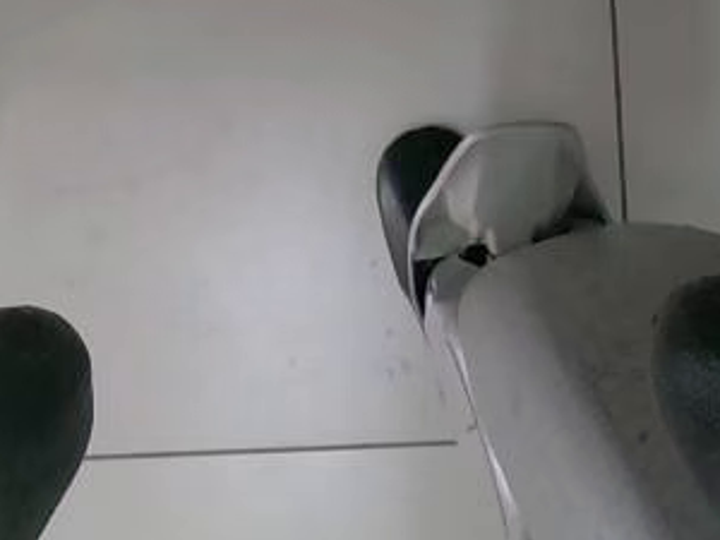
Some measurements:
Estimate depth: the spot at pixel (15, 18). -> About 596mm.
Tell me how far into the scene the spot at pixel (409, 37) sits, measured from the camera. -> About 585mm.
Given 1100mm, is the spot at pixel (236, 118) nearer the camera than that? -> Yep.
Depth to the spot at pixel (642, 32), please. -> About 578mm.
